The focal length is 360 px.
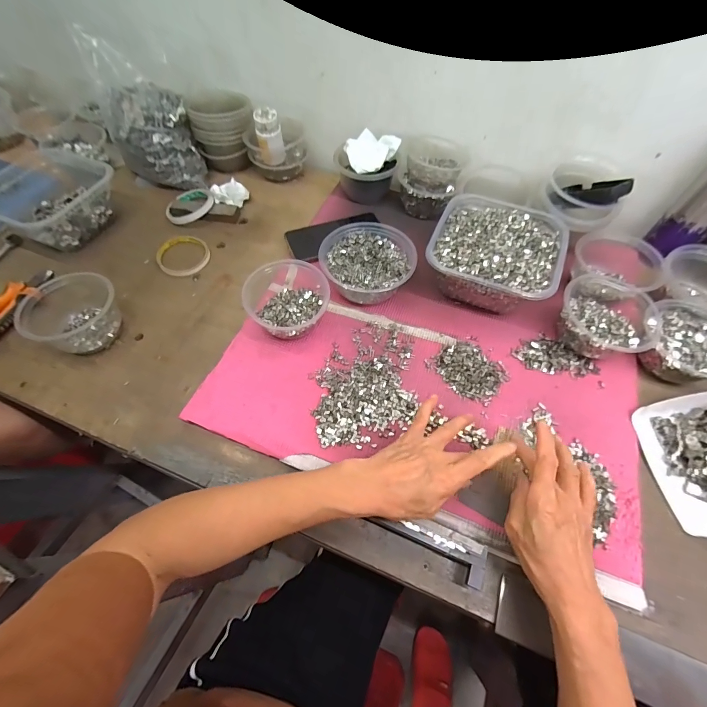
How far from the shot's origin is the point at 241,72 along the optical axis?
2.138 ft

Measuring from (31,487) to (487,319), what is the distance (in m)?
0.955

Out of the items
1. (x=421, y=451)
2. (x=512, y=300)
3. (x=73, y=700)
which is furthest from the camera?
(x=512, y=300)

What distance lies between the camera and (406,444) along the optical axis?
1.210 feet

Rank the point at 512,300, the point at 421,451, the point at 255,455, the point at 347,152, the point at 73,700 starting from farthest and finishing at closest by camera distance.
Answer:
the point at 347,152 → the point at 512,300 → the point at 255,455 → the point at 421,451 → the point at 73,700

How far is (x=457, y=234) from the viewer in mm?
512

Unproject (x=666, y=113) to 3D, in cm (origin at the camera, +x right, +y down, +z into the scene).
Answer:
(43.0, -33.0, 49.5)

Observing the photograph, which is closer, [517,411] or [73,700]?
[73,700]

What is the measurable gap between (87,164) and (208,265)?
0.313m

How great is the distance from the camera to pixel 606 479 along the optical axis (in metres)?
0.397

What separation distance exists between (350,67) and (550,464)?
65.9 cm

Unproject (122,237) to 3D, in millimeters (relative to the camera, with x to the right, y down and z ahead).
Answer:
(-393, -197, 604)

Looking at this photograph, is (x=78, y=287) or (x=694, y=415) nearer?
(x=694, y=415)

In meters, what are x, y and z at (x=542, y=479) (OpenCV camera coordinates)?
(0.178, 0.120, 0.338)

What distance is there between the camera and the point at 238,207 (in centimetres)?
63.9

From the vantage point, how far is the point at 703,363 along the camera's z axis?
1.445 ft

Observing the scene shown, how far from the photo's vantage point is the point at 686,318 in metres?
0.469

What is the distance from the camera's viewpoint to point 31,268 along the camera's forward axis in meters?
0.609

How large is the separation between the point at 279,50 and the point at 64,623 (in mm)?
770

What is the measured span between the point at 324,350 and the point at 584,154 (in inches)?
18.81

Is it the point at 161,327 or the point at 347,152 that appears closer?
the point at 161,327

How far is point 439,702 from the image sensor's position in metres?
0.806

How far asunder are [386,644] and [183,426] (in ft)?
2.746
